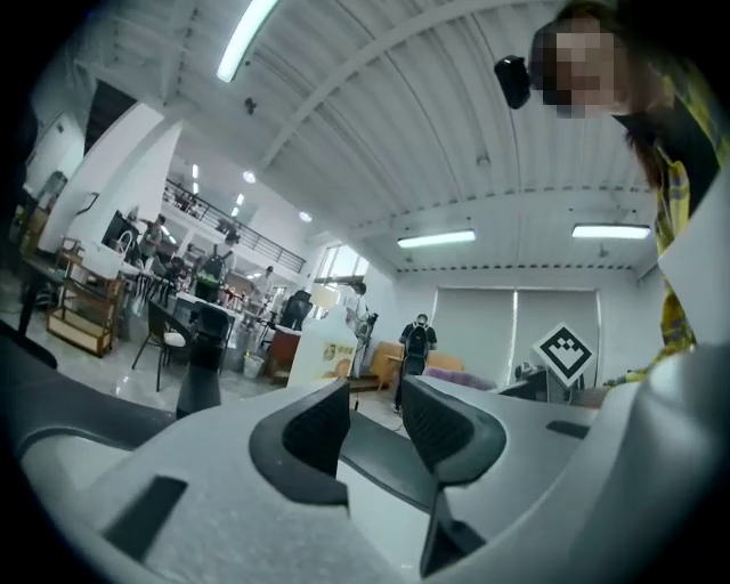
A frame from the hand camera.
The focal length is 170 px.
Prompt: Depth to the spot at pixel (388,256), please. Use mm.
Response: 4138 millimeters.

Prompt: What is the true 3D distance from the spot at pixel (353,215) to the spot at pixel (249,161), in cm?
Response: 187.9 centimeters.

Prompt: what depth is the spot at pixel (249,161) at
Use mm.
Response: 1804 millimeters.

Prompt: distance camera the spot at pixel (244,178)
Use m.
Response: 4.251 meters.

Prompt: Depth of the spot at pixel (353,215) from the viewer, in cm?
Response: 294.5 centimeters.

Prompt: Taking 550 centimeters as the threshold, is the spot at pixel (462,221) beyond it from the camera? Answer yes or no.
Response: No.

